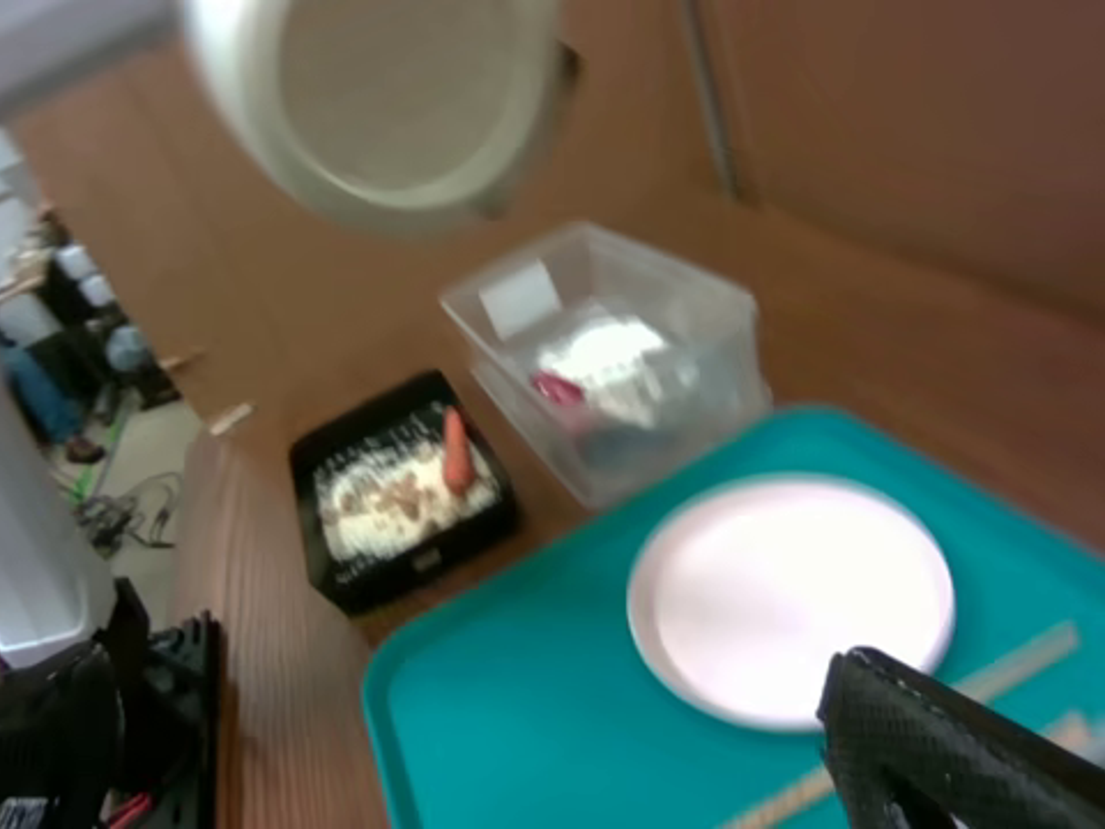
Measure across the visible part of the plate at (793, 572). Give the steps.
Actual size ≈ 18.7 cm
Opposite edges: (647, 666), (926, 529)
Size in pixels = √((926 - 647)² + (666 - 529)²) = 311 px
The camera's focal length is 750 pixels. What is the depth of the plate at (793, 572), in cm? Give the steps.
Depth = focal length · actual size / size in pixels = 750 · 18.7 / 311 = 45.1 cm
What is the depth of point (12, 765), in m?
0.073
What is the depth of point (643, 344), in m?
0.734
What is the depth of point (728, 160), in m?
0.975
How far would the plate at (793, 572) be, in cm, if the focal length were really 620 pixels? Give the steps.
Depth = focal length · actual size / size in pixels = 620 · 18.7 / 311 = 37.3 cm
